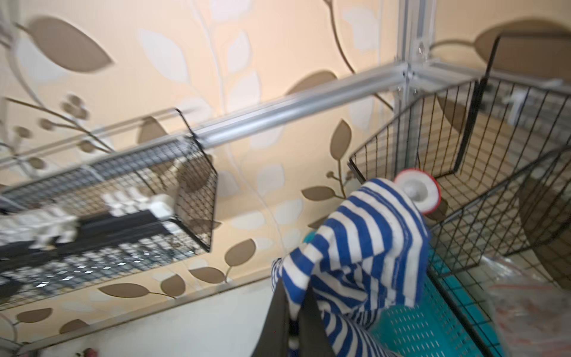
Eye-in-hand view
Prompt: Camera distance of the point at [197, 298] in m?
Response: Maybe 0.585m.

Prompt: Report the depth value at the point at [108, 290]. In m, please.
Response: Roughly 0.499m from the viewpoint.

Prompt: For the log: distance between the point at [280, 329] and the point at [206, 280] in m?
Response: Around 0.599m.

